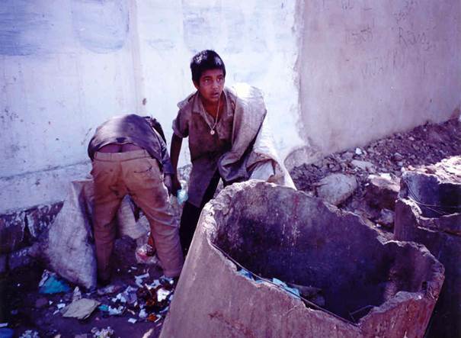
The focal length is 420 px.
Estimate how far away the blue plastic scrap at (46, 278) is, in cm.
328.7
